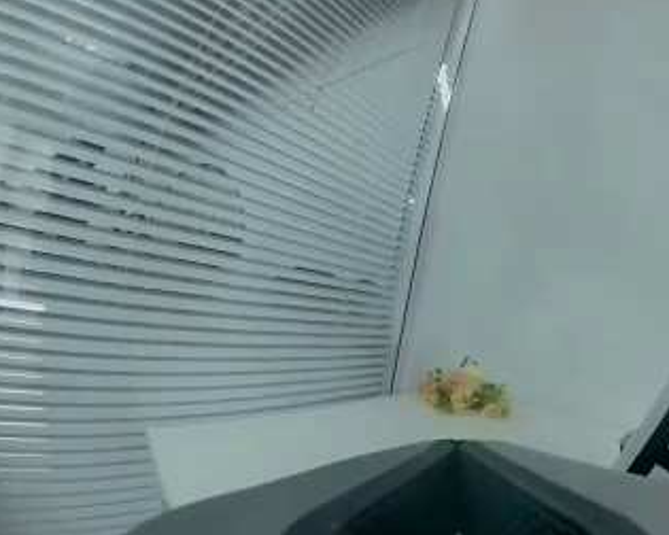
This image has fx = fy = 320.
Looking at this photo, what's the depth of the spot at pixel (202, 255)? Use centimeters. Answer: Around 50.8 centimeters.
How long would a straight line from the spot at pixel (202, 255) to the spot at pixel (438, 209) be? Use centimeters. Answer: Around 63.6 centimeters.
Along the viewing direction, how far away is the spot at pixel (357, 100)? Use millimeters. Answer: Around 652 millimeters.
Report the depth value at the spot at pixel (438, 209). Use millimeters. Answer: Around 885 millimeters.
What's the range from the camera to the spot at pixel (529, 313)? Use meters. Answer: Around 0.671 meters.
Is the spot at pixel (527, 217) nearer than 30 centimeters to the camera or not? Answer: No.
